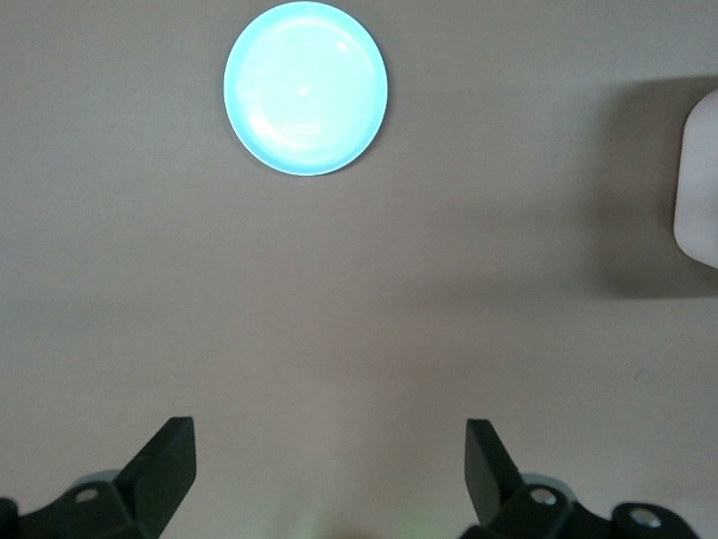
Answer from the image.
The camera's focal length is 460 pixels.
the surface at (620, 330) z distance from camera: 22.9 in
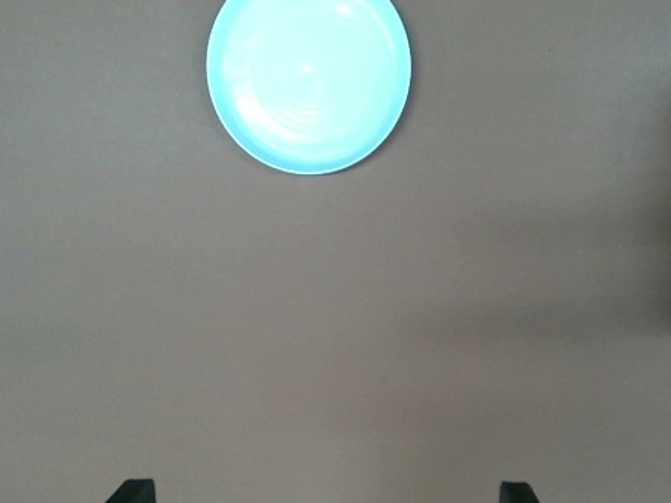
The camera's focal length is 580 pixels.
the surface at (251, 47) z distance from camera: 21.6 in
